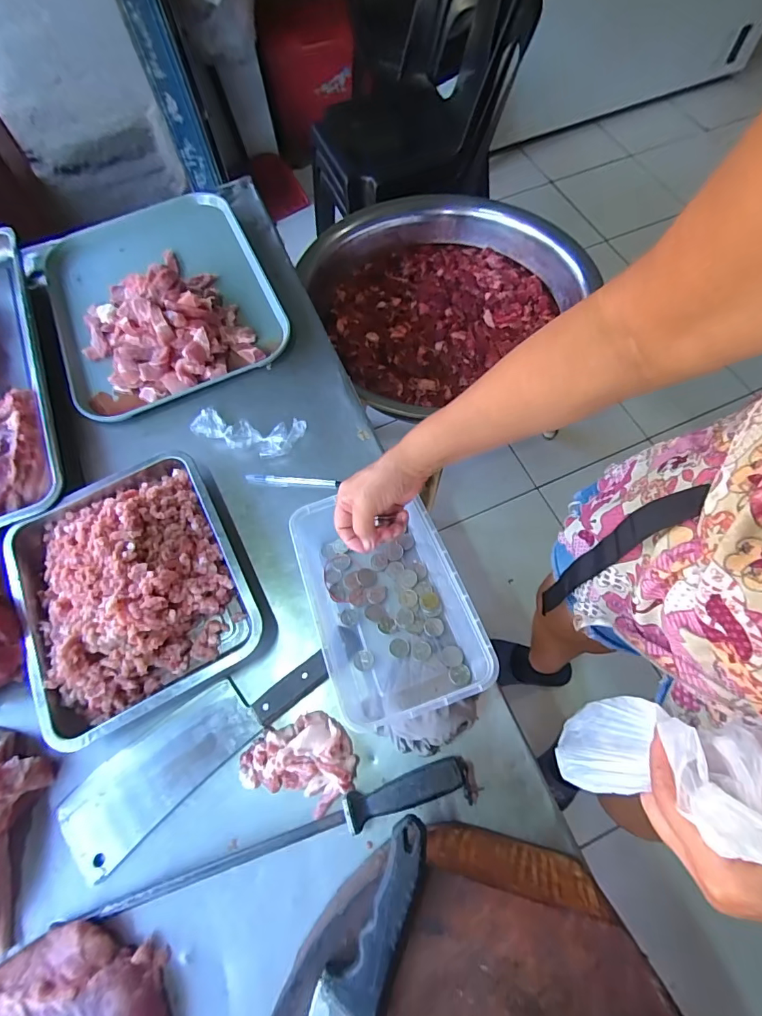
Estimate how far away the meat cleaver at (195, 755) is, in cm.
49.8
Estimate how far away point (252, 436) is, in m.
0.636
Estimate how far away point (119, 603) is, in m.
0.506
